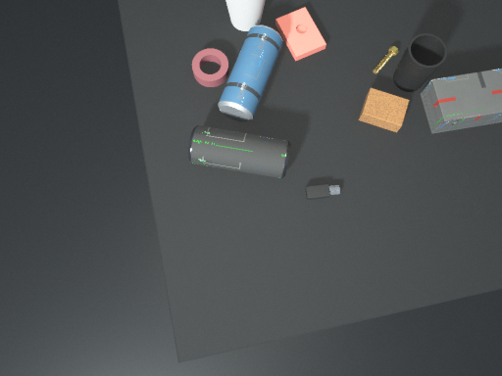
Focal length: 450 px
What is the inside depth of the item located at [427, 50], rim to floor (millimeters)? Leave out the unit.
72
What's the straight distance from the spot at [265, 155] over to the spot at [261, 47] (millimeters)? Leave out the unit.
159
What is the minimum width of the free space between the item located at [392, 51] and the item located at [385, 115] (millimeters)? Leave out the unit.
36
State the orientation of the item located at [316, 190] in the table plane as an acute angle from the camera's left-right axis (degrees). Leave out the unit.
6
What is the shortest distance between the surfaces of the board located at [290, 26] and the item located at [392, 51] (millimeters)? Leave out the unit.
80
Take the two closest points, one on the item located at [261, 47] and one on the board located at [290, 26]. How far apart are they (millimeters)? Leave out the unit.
15
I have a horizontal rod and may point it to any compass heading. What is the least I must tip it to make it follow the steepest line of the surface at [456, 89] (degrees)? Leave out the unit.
0
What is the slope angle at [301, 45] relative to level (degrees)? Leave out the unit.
0
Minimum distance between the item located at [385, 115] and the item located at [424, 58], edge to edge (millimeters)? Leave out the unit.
24
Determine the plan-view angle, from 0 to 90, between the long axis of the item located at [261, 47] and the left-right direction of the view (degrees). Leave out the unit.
70
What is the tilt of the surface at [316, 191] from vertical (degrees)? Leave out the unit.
89
